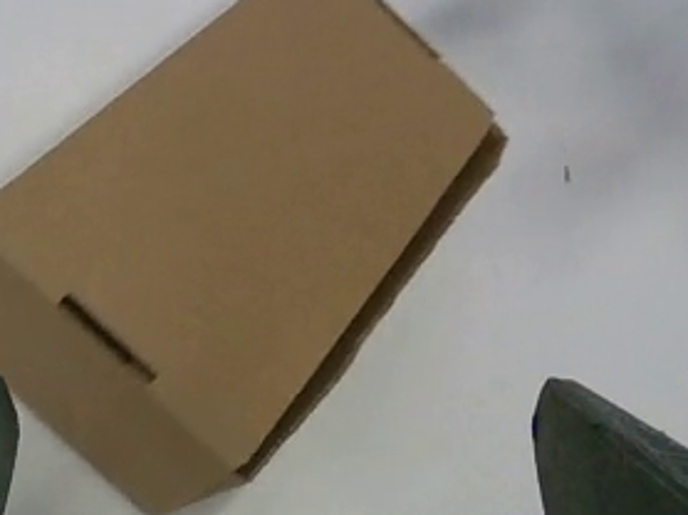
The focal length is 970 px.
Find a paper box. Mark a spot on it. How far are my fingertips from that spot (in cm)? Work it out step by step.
Where the fingertips would meet: at (270, 389), depth ~ 15.0 cm
Paper box: at (221, 231), depth ~ 26.7 cm
Ahead = object depth - fingertip depth = 26.7 - 15.0 = 11.7 cm
Right of the fingertips ~ -1.7 cm
Down from the fingertips ~ -3.1 cm
Straight-line distance = sqrt(ahead**2 + right**2 + down**2) = sqrt(11.7**2 + (-1.7)**2 + (-3.1)**2) = 12.2 cm
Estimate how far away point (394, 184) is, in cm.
31.0
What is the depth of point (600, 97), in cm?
48.7
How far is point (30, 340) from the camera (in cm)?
24.9
